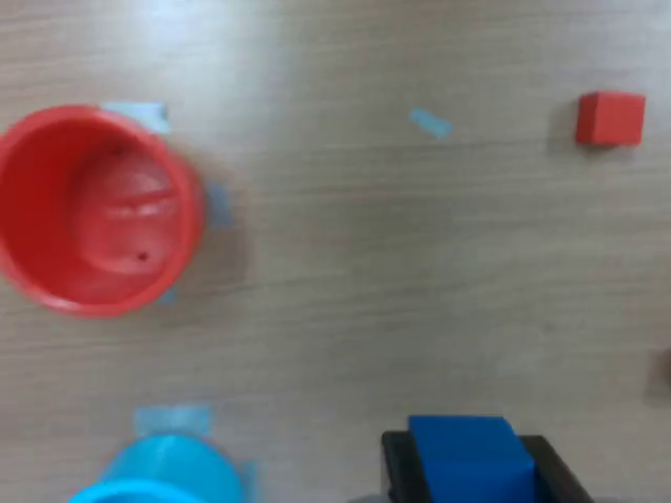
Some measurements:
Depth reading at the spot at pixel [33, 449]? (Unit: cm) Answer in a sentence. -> Seen from the camera, the spot at pixel [33, 449] lies at a depth of 38.2 cm.
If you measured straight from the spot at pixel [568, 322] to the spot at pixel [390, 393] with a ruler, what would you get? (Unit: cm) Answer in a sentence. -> The spot at pixel [568, 322] and the spot at pixel [390, 393] are 11.1 cm apart.
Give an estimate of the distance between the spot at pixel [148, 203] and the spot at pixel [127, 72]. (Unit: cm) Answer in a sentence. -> The vector from the spot at pixel [148, 203] to the spot at pixel [127, 72] has a length of 7.0 cm.
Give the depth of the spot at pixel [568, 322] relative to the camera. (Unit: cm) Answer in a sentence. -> The distance from the camera to the spot at pixel [568, 322] is 37.3 cm.
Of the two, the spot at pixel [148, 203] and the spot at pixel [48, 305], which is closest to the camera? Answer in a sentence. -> Of the spot at pixel [148, 203] and the spot at pixel [48, 305], the one in front from the camera's view is the spot at pixel [48, 305].
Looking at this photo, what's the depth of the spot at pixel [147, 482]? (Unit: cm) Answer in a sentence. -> The distance between the camera and the spot at pixel [147, 482] comes out to 30.9 cm.
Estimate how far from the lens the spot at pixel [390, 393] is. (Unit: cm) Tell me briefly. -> The spot at pixel [390, 393] sits 37.9 cm from the camera.
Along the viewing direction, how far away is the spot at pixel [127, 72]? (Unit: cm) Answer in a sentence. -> The camera is separated from the spot at pixel [127, 72] by 34.6 cm.
